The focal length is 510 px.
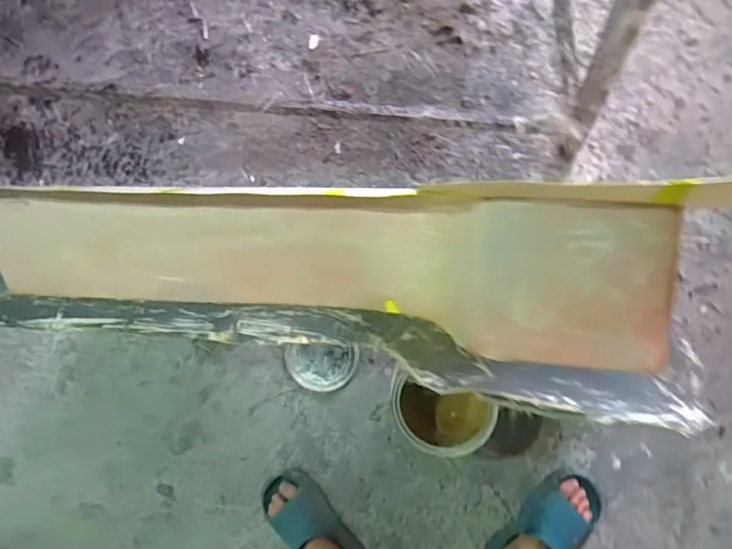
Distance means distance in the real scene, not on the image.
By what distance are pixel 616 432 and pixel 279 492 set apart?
0.649 m

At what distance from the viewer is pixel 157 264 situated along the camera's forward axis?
2.078 ft

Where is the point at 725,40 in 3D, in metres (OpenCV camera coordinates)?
(0.592, -0.385, 0.823)

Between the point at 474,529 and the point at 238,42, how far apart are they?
3.495 feet

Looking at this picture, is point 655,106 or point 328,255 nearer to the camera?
point 328,255

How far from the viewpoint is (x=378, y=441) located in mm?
1019

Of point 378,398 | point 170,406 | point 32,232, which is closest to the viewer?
point 32,232

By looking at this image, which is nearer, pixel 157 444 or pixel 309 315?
pixel 309 315

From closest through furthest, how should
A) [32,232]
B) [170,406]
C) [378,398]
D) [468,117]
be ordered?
[32,232]
[468,117]
[378,398]
[170,406]

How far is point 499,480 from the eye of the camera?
3.192 feet

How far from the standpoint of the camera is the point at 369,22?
3.179 ft

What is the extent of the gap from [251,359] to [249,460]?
0.693 feet

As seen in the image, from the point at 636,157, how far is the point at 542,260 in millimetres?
614

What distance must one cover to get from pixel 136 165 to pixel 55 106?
240 millimetres

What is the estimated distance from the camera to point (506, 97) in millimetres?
911

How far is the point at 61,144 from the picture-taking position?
1.175 meters

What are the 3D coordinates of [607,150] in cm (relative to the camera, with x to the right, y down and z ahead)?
(42.3, -21.6, 88.2)

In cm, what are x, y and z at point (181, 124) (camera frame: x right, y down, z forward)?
(-38.4, -31.4, 109.0)

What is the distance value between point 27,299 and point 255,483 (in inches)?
24.22

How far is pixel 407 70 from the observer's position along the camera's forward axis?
965 millimetres

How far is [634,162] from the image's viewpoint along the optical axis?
0.870 metres

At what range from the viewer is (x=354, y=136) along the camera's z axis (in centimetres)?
100.0
